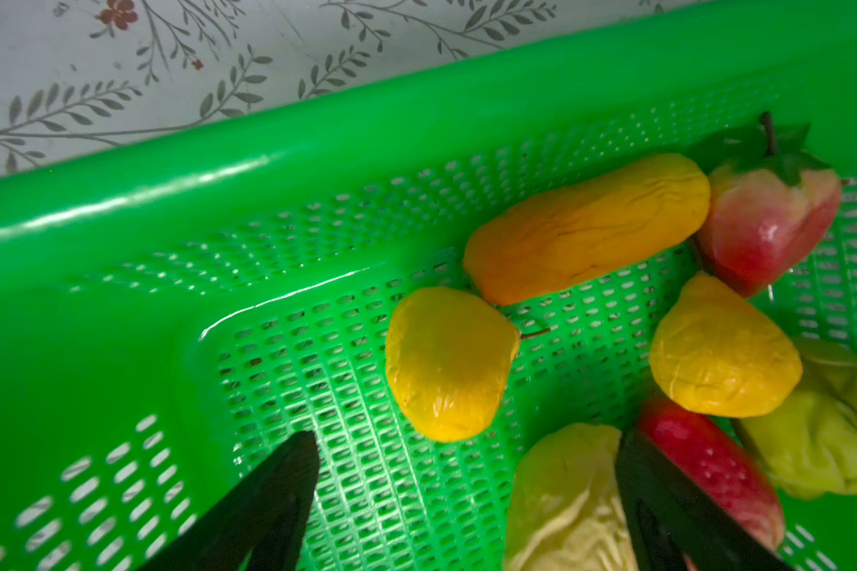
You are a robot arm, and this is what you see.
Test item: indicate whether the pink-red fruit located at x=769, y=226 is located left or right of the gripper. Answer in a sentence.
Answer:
Measured against the claw, the pink-red fruit located at x=769, y=226 lies right.
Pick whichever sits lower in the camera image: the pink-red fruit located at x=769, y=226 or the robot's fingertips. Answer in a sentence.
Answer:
In the camera image, the robot's fingertips appear lower than the pink-red fruit located at x=769, y=226.
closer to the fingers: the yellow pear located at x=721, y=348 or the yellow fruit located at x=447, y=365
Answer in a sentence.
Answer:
Of the yellow pear located at x=721, y=348 and the yellow fruit located at x=447, y=365, the one the claw is nearest to is the yellow fruit.
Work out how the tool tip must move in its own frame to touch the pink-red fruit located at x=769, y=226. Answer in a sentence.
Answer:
In the gripper's frame, the offset from the fingertips to the pink-red fruit located at x=769, y=226 is 0.135 m right, 0.028 m up and 0.080 m forward.
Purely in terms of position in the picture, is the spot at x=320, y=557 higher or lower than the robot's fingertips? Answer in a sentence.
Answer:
The spot at x=320, y=557 is lower in the picture.
